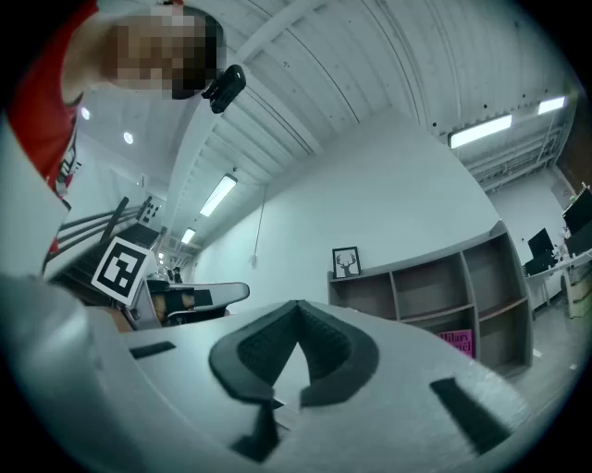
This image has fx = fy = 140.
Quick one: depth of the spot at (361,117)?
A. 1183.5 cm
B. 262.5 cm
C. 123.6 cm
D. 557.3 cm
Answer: C. 123.6 cm
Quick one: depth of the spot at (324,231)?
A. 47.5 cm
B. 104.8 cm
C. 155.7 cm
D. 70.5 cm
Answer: B. 104.8 cm
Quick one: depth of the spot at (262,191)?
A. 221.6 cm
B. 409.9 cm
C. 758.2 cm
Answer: A. 221.6 cm
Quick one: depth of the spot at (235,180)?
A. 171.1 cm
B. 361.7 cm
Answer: A. 171.1 cm
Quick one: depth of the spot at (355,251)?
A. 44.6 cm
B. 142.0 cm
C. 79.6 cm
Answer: C. 79.6 cm
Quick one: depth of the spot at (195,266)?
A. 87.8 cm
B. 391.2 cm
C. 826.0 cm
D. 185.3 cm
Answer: B. 391.2 cm
